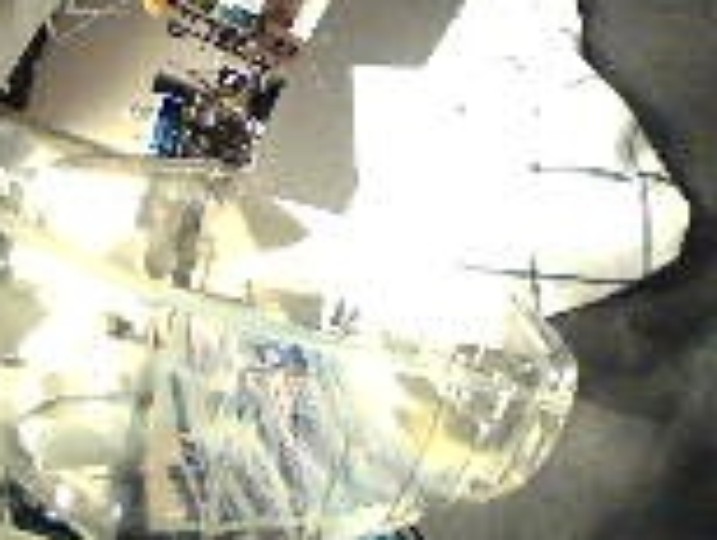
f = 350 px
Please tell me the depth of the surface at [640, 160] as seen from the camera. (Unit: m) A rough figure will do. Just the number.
0.12

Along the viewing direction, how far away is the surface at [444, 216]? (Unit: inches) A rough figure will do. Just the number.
8

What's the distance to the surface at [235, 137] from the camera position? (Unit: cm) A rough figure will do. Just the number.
429

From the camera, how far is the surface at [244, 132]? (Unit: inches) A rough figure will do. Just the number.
159

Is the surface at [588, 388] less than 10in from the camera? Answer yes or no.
yes

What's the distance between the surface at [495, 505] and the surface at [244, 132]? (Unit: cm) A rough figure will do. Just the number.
446

